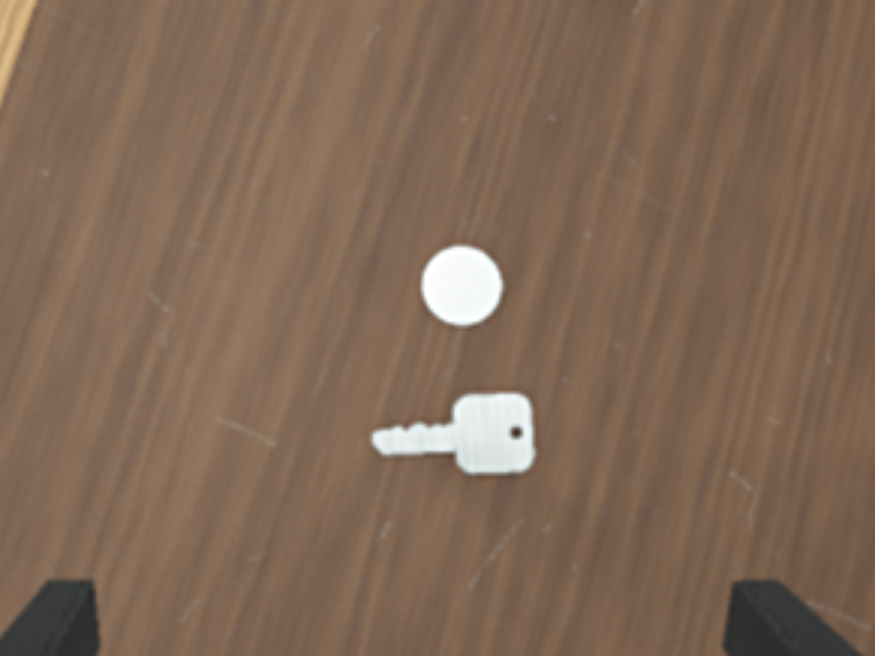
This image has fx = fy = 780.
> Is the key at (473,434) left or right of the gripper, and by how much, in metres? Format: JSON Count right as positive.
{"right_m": 0.027}
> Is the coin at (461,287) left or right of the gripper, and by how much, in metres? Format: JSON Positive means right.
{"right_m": 0.024}
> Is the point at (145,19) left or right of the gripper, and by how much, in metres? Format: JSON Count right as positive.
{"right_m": -0.069}
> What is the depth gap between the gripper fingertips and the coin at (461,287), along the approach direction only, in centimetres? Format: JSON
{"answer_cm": 12.5}
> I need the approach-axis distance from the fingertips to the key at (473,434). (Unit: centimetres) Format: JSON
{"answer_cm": 10.8}
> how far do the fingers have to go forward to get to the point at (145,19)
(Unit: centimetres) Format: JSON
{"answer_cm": 15.6}
